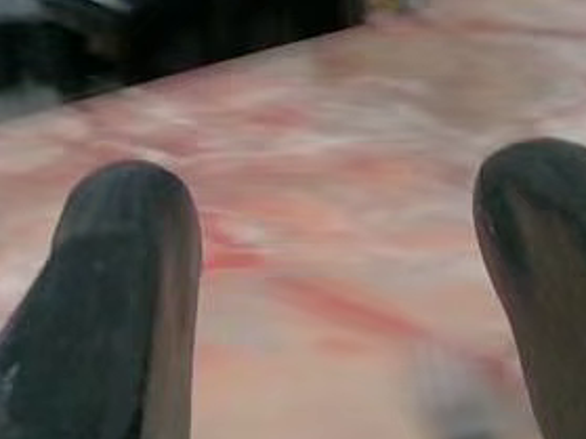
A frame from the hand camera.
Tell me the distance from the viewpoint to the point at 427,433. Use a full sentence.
The distance between the lens and the point at 427,433 is 28.3 cm.
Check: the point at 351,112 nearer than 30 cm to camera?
no
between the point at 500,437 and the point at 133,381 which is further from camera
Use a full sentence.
Ranking the point at 500,437 and the point at 133,381 by depth, the farther comes out as the point at 500,437.
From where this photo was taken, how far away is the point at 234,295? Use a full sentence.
The point at 234,295 has a depth from the camera of 38.2 cm.
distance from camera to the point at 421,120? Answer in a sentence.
The camera's distance to the point at 421,120 comes out to 57.1 cm.
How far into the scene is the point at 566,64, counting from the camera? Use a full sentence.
The photo places the point at 566,64 at a depth of 66.5 cm.
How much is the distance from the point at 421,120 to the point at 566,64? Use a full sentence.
The 3D distance between the point at 421,120 and the point at 566,64 comes to 16.5 cm.
